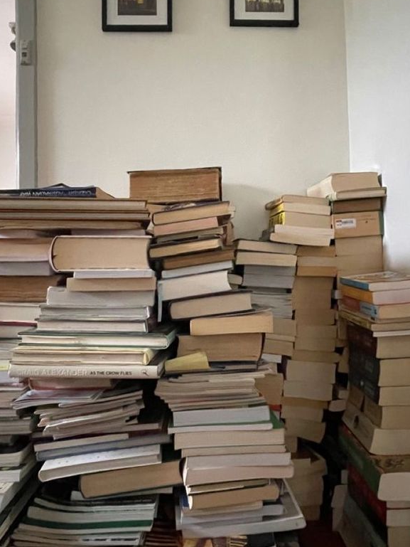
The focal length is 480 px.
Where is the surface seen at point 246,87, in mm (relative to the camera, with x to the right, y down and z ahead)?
(138, -612, 1566)

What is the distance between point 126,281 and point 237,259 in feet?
1.38

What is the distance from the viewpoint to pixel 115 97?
5.14ft

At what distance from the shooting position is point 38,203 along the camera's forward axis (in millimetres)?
1025

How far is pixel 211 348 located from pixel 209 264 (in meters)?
0.18

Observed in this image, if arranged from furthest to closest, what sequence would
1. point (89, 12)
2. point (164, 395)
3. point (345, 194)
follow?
point (89, 12) → point (345, 194) → point (164, 395)

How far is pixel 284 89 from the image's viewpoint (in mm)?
1572

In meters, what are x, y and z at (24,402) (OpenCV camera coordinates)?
(-0.36, 0.26, 0.97)

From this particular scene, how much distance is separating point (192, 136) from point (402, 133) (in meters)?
0.66

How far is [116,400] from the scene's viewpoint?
3.19 ft

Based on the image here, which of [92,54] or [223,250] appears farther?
[92,54]

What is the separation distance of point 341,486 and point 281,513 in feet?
1.23

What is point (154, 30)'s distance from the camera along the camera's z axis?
1554 millimetres

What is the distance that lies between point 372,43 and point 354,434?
109 centimetres

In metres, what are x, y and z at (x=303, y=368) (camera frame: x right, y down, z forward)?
(0.28, 0.27, 1.39)

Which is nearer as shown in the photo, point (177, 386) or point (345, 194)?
point (177, 386)

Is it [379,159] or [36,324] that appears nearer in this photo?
[36,324]

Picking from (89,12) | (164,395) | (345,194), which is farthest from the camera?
(89,12)

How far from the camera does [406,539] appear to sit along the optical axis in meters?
1.02

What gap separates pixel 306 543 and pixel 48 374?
32.1 inches

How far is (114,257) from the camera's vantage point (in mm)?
992

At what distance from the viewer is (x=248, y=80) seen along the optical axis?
5.14 ft

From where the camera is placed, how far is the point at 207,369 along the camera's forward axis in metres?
1.01
